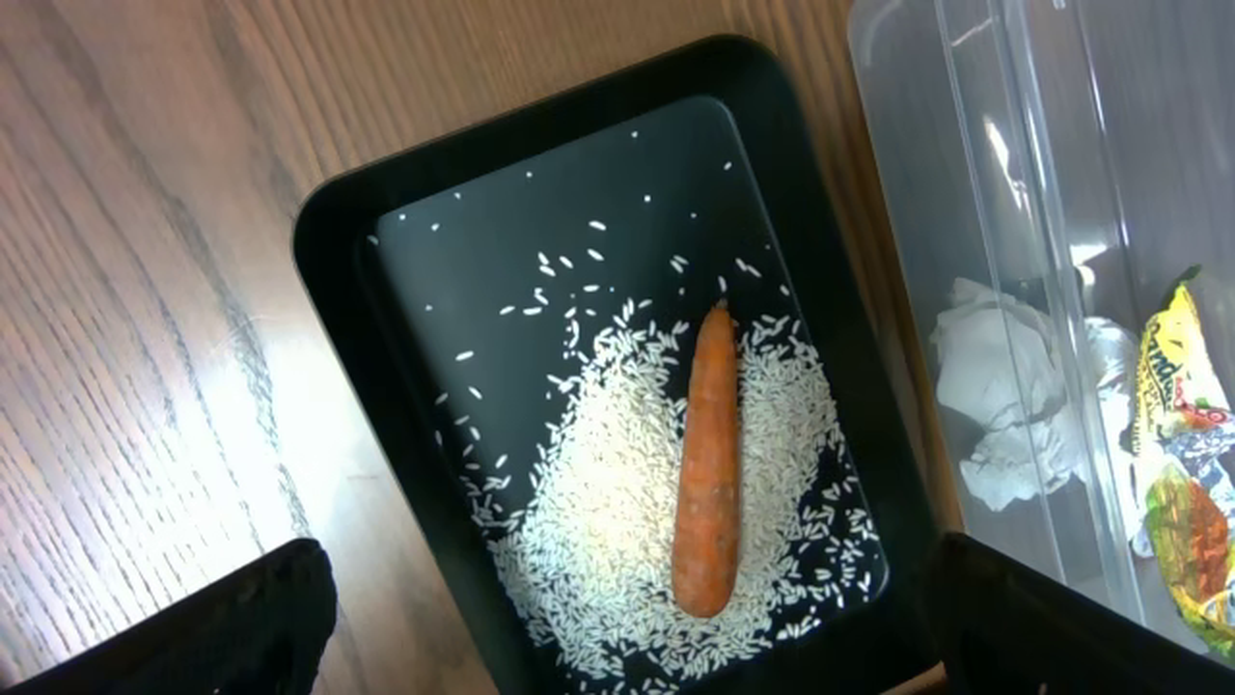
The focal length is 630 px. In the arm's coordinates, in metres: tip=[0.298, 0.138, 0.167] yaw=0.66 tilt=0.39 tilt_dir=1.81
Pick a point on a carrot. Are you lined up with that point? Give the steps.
Carrot: at (709, 495)
Spot straight below the gripper: (551, 386)
Gap right in the picture ≈ 0.062 m
Gap up in the picture ≈ -0.042 m
Picture right, in the arm's axes = (cos(yaw), sin(yaw)) = (cos(0.66), sin(0.66)) = (0.790, 0.613)
Picture up, in the arm's axes = (-sin(yaw), cos(yaw)) = (-0.613, 0.790)
Move = gap right × picture right + gap up × picture up = 0.062 × (0.790, 0.613) + (-0.042) × (-0.613, 0.790) = (0.075, 0.005) m
Goal = tip + move = (0.298, 0.138) + (0.075, 0.005) = (0.373, 0.143) m
Distance to move = √(0.075² + 0.005²) = 0.075 m
Lined up (within 0.02 m)? 0.075 ≥ 0.02, so no
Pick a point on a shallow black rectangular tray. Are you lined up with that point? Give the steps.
Shallow black rectangular tray: at (714, 83)
Spot straight below the gripper: (551, 386)
Gap right in the picture ≈ 0.066 m
Gap up in the picture ≈ 0.125 m
Picture right, in the arm's axes = (cos(yaw), sin(yaw)) = (cos(0.66), sin(0.66)) = (0.790, 0.613)
Picture up, in the arm's axes = (-sin(yaw), cos(yaw)) = (-0.613, 0.790)
Move = gap right × picture right + gap up × picture up = 0.066 × (0.790, 0.613) + 0.125 × (-0.613, 0.790) = (-0.024, 0.139) m
Goal = tip + move = (0.298, 0.138) + (-0.024, 0.139) = (0.274, 0.277) m
Distance to move = √((-0.024)² + 0.139²) = 0.141 m
Lined up (within 0.02 m)? 0.141 ≥ 0.02, so no
